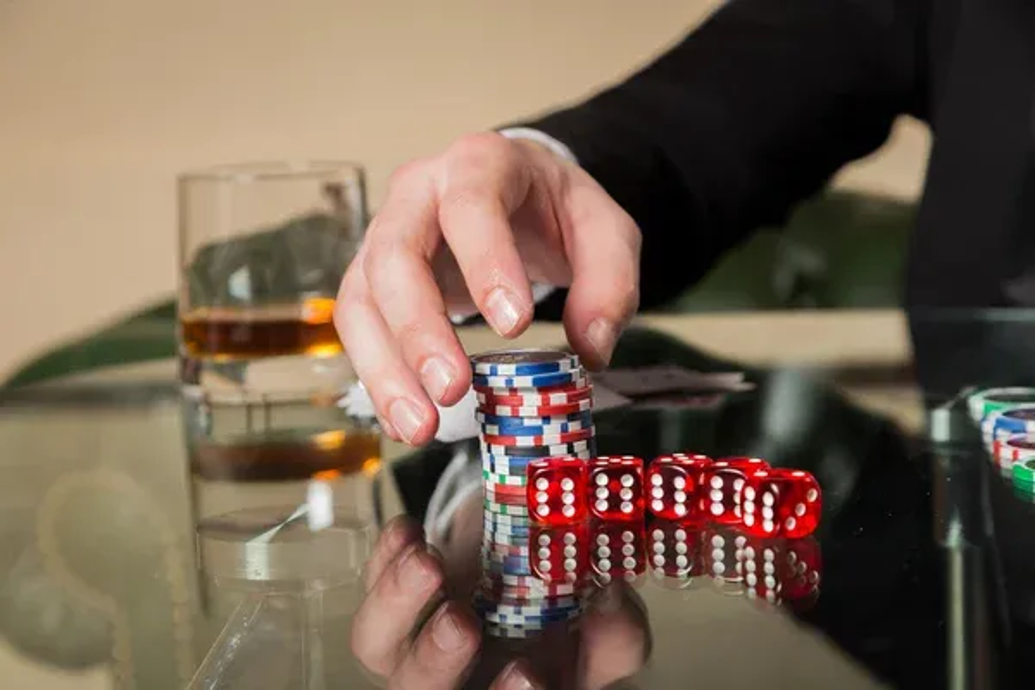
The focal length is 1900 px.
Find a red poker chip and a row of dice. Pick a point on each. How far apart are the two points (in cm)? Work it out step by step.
Red poker chip: pixel (540, 439), depth ≈ 65.7 cm
Row of dice: pixel (675, 492), depth ≈ 61.7 cm
Gap across the image ≈ 4.6 cm
Depth gap = 65.7 - 61.7 = 4.0 cm
Straight-line distance = sqrt(gap across the image^2 + depth gap^2) = sqrt(4.6^2 + 4.0^2) = 6.1 cm
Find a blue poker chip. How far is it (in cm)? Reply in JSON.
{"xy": [532, 380], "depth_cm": 65.5}
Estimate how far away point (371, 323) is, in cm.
73.4
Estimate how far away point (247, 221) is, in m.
0.774
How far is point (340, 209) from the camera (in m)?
0.792
